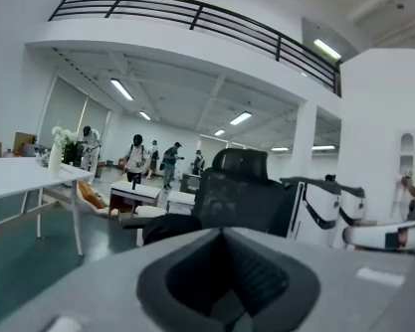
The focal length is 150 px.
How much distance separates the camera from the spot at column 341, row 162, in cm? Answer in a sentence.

Measured from the camera, the spot at column 341, row 162 is 214.9 cm away.

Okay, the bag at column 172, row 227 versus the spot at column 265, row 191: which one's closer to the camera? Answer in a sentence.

Out of the bag at column 172, row 227 and the spot at column 265, row 191, closest to the camera is the bag at column 172, row 227.

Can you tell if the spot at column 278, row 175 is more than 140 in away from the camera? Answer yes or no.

Yes.

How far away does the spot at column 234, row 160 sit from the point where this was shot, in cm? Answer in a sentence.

The spot at column 234, row 160 is at a depth of 85.0 cm.

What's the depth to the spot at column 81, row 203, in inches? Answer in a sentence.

Looking through the camera, the spot at column 81, row 203 is about 69.3 in away.

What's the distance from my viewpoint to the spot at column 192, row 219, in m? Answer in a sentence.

In camera coordinates, the spot at column 192, row 219 has a depth of 0.559 m.

